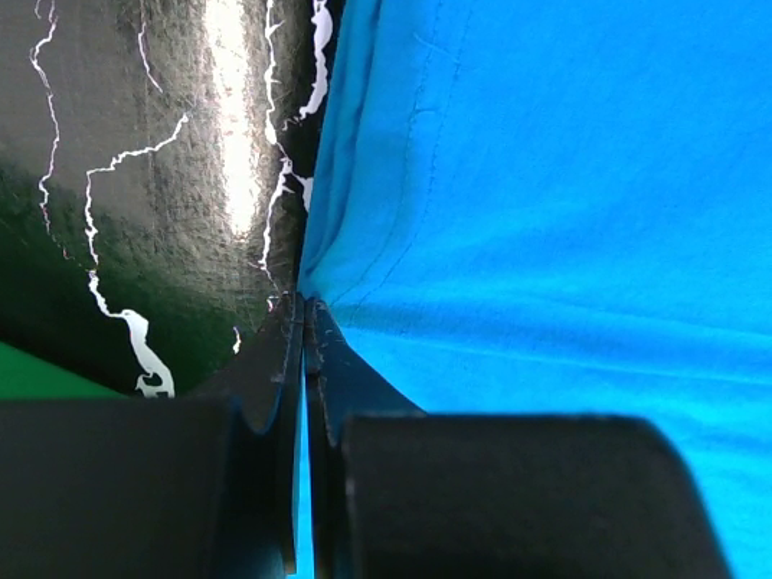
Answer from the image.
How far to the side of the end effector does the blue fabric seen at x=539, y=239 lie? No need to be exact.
0.06 m right.
